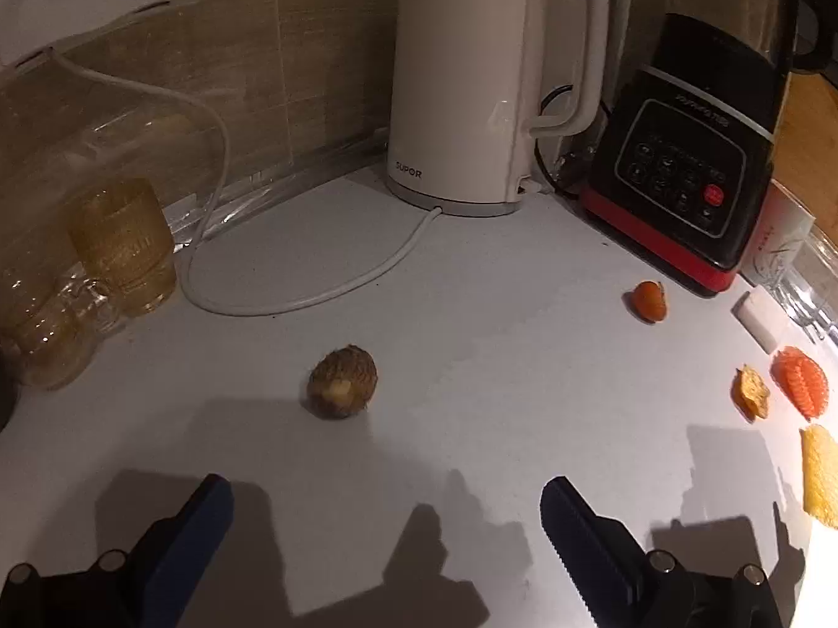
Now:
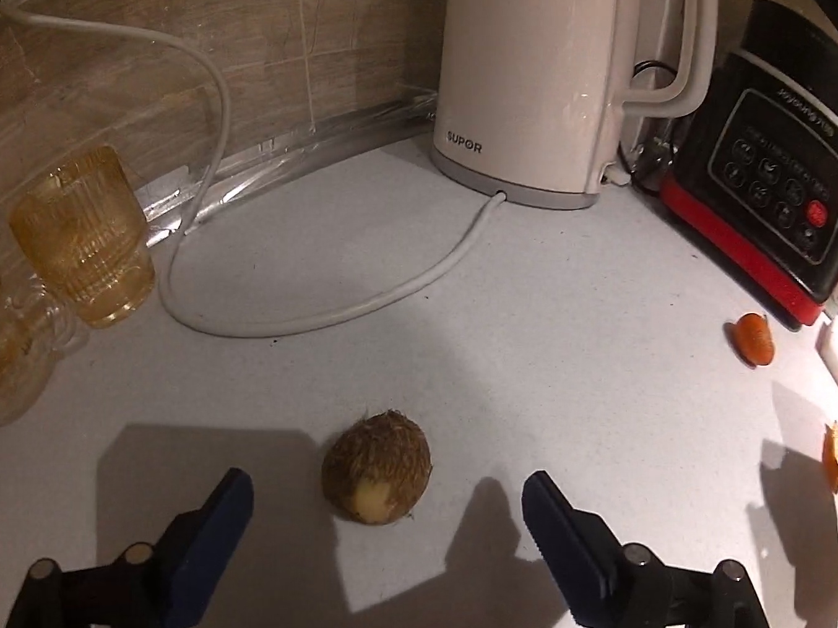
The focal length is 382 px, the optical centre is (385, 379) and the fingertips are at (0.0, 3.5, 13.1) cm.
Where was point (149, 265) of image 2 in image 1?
[172, 270]
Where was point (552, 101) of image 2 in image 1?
[474, 129]
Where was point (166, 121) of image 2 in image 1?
[180, 157]
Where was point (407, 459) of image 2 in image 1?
[360, 368]
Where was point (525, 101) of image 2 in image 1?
[452, 134]
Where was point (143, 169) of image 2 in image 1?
[163, 195]
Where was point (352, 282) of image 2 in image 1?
[326, 276]
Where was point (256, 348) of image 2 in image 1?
[259, 323]
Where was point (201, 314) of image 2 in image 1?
[215, 301]
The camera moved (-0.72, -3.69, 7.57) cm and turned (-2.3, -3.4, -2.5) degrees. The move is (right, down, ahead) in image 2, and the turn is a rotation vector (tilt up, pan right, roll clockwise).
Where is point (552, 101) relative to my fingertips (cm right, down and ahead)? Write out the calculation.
In image 1: (474, 129)
Lens distortion: too large to triangulate
Depth ≈ 17.5 cm
Right of the camera ≈ 10.5 cm
Down from the camera ≈ -17.5 cm
From the fingertips = (right, down, depth) - fingertips = (10.5, -17.5, 17.5) - (0.0, 3.5, 13.1) = (10.5, -21.0, 4.4) cm
Between the fingers? no
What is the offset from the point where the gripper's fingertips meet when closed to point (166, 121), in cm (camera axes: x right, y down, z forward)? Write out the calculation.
In image 1: (180, 157)
Lens distortion: too large to triangulate
Depth ≈ 17.6 cm
Right of the camera ≈ -14.4 cm
Down from the camera ≈ -16.9 cm
From the fingertips = (right, down, depth) - fingertips = (-14.4, -16.9, 17.6) - (0.0, 3.5, 13.1) = (-14.4, -20.4, 4.5) cm
Between the fingers? no
